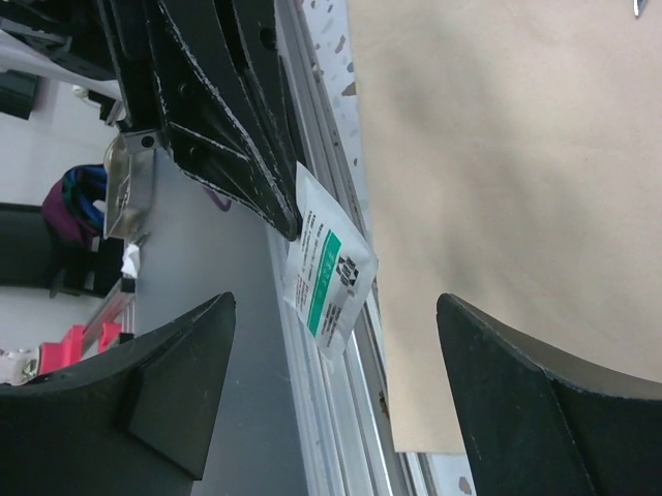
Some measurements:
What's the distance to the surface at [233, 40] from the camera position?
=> 16.1 centimeters
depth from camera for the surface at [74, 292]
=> 192.1 centimeters
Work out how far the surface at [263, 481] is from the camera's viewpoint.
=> 37.5 centimeters
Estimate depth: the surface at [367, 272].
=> 13.4 centimeters
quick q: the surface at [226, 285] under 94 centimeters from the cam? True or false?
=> true
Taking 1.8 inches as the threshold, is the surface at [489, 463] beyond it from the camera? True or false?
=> true
